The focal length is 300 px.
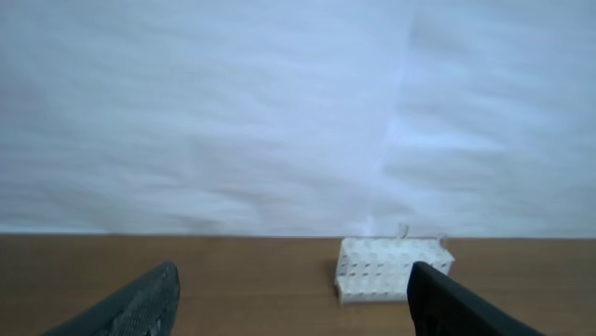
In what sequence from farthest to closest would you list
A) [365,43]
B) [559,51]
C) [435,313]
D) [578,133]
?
1. [578,133]
2. [559,51]
3. [365,43]
4. [435,313]

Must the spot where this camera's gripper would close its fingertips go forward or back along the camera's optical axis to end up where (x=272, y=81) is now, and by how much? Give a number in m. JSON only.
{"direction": "forward", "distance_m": 0.442}

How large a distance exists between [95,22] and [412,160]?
622 millimetres

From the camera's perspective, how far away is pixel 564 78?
1.949ft

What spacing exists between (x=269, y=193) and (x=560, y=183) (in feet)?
2.216

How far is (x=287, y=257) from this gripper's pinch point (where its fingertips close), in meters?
0.525

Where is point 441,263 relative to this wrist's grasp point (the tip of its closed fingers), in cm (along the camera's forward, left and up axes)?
(39.5, -24.5, -11.9)

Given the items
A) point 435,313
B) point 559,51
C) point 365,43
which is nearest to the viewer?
point 435,313

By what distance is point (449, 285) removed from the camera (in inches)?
3.10

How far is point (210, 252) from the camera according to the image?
0.595 m

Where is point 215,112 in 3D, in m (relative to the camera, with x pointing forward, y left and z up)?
(0.550, 0.140, 0.103)

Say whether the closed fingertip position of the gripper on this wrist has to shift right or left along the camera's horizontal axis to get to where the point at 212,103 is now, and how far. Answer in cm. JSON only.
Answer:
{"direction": "left", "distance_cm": 14.4}

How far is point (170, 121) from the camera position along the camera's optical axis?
0.549m

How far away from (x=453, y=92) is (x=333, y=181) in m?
0.290

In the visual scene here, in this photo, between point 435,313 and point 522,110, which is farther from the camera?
point 522,110

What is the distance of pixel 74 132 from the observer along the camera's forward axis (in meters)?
0.538

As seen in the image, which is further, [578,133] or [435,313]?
[578,133]

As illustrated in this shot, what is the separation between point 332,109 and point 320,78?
62 millimetres

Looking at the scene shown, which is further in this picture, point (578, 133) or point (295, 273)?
point (578, 133)

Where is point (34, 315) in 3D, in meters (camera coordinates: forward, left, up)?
(0.429, 0.370, -0.210)

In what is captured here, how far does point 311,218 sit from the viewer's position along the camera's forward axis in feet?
2.165

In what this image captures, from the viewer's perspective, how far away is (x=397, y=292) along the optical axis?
0.508 meters

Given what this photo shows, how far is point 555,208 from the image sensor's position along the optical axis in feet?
2.377

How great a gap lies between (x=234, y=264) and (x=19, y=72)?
0.485 metres

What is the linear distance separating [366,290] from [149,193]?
1.470 feet

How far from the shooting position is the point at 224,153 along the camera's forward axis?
0.583 m

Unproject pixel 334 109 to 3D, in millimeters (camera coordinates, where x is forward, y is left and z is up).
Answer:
(571, -80, 112)
